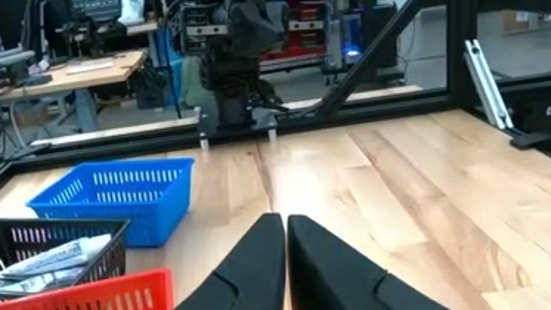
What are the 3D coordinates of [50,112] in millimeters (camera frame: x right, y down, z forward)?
(-1595, -299, 3281)

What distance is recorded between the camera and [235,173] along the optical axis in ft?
2.100

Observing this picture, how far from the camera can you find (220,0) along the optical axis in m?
0.637

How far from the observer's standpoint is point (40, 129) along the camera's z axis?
10.526ft

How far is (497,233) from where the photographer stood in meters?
0.441

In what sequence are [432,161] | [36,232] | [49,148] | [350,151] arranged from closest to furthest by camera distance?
[36,232], [432,161], [350,151], [49,148]

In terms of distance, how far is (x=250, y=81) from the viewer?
75.0cm

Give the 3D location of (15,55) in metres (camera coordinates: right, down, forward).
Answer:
(-1.385, -0.531, 2.443)

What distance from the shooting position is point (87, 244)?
1.380ft

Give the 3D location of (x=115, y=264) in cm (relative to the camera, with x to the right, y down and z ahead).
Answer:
(-14.3, 9.8, 41.7)

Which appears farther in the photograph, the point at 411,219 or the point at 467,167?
the point at 467,167

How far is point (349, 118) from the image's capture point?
0.779 m

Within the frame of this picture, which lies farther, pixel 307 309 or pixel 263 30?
pixel 263 30

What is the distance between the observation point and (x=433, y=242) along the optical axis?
0.438 meters

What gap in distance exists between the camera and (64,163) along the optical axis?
742mm

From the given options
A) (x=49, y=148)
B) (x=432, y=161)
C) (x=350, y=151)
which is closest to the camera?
(x=432, y=161)

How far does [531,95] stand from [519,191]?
1.105ft

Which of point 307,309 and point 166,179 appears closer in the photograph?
point 307,309

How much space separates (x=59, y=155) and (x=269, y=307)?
76.6 cm

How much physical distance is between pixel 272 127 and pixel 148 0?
3.553 metres

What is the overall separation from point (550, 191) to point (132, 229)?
426 millimetres

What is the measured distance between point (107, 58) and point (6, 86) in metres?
0.616
